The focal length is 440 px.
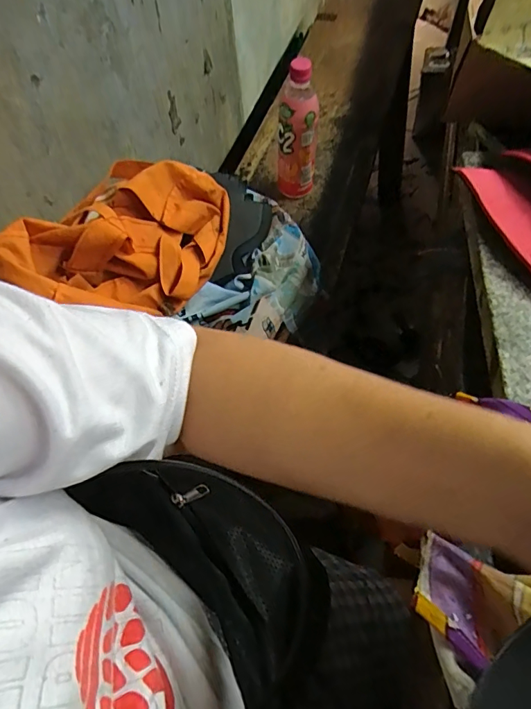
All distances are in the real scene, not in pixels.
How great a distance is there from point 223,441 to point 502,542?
14.6cm

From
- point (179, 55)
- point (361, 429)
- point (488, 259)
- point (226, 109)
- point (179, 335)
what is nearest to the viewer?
point (361, 429)

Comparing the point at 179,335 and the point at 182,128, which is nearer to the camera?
the point at 179,335

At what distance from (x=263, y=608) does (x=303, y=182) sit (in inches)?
25.22

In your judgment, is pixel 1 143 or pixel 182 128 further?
pixel 182 128

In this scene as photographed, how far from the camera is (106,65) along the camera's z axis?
1.932ft

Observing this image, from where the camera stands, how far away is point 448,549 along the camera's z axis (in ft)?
0.789

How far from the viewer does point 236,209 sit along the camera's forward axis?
56.3 cm

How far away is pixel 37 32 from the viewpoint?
471mm

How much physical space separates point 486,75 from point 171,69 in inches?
21.79

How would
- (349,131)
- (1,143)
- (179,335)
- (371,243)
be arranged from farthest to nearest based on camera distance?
(371,243) → (349,131) → (1,143) → (179,335)

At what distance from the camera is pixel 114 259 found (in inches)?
18.00

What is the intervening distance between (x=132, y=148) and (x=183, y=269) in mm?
353

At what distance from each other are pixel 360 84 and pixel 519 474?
0.943 meters

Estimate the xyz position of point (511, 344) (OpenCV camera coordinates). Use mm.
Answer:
(160, -7, 286)

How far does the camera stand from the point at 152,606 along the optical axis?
260 mm

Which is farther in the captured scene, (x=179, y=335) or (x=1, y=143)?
(x=1, y=143)

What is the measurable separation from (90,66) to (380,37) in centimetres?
80.4

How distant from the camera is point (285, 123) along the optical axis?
0.652 metres

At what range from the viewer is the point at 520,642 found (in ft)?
0.469

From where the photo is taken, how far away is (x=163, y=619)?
258 mm

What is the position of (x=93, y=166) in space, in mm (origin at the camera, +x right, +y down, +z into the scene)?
(-242, -264, 618)

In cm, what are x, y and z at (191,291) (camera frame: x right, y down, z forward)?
(-7.9, -6.7, 46.8)
